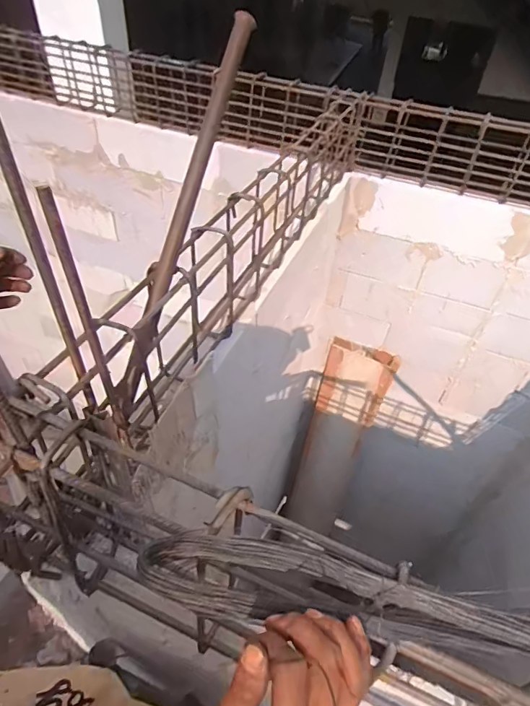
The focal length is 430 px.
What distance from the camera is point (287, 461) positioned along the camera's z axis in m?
2.51

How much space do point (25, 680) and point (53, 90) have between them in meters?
2.41

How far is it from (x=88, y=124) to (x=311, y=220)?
1320mm

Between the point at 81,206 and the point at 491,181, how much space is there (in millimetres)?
1883

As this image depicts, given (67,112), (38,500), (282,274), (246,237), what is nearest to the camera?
(38,500)

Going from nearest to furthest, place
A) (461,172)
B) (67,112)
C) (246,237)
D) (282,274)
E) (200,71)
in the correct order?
1. (246,237)
2. (282,274)
3. (461,172)
4. (200,71)
5. (67,112)

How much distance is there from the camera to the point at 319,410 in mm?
2320

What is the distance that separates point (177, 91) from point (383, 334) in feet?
4.40

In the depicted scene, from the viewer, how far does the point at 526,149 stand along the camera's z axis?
4.562ft

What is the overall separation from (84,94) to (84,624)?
6.924 ft

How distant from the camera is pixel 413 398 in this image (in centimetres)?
216.8

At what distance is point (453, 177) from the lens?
5.037ft

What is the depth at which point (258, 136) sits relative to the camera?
1.73 m

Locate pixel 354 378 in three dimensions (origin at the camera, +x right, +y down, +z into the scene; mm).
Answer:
(436, 124, 2099)

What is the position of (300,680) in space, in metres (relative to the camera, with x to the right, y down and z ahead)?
(0.021, 0.192, 0.254)

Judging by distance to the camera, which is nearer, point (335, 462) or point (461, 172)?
point (461, 172)

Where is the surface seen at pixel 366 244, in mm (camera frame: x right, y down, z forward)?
(414, -443, 1764)

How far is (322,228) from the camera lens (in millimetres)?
1410

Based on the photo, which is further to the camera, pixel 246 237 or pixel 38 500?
pixel 246 237

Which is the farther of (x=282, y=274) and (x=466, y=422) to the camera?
(x=466, y=422)

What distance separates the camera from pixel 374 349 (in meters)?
2.03

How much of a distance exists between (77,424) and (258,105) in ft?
5.22

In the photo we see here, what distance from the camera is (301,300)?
57.10 inches
